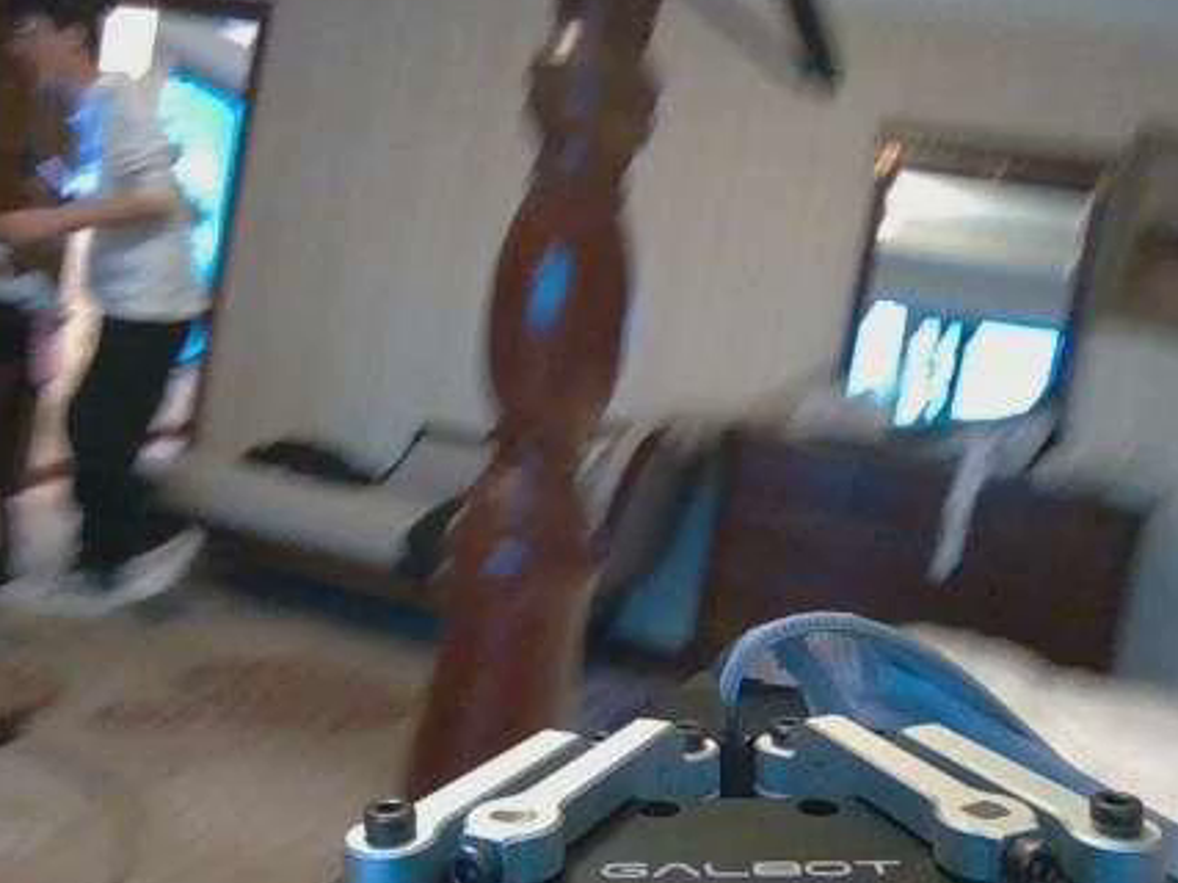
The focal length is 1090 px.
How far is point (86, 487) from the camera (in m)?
3.148
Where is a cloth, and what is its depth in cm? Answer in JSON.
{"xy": [142, 263], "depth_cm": 292.3}
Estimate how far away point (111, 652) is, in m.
2.761
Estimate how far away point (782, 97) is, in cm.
362.7
